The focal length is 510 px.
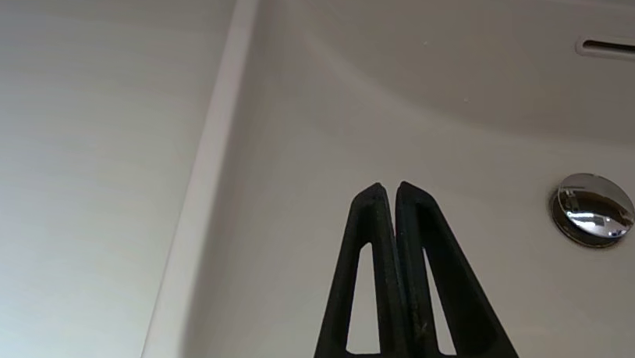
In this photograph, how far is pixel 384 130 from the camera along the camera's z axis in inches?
17.45

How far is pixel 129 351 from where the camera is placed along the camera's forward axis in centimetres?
28.7

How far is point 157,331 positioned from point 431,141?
0.295m

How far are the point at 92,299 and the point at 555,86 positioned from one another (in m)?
0.401

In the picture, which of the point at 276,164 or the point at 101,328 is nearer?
the point at 101,328

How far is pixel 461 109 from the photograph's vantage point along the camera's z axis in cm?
45.9

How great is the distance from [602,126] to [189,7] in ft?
1.266

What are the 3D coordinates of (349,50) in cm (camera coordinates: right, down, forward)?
(2.8, -10.7, 43.5)

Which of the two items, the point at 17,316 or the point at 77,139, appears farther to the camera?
the point at 77,139

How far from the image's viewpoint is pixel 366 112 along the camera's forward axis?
1.458 ft

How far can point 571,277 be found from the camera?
1.285 ft

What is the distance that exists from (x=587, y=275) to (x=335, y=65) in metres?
0.272

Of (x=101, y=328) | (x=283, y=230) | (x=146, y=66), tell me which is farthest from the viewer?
(x=146, y=66)

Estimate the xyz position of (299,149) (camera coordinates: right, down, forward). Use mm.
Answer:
(-13, -21, 383)

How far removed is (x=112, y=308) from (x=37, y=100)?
181 millimetres

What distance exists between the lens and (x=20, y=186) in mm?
349

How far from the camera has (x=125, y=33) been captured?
0.434m

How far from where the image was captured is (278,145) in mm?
367

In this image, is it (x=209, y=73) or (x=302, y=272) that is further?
(x=209, y=73)

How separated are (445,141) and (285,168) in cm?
16.7

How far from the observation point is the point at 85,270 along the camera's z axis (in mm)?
318

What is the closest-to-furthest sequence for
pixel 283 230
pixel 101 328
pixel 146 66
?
pixel 101 328 → pixel 283 230 → pixel 146 66

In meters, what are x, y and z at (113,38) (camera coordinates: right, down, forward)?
(-0.165, -0.113, 0.430)
